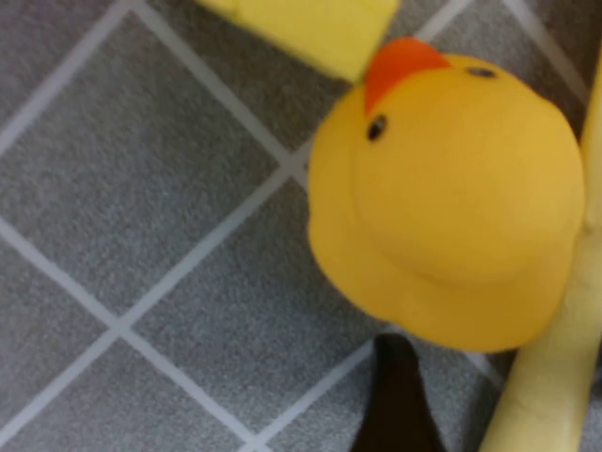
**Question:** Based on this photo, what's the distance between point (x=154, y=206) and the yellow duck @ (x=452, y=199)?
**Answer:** 62mm

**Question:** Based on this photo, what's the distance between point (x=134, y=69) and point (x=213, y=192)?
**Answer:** 26mm

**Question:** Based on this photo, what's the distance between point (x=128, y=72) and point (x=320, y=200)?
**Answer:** 44mm

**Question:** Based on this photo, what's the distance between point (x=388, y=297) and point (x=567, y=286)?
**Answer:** 39mm

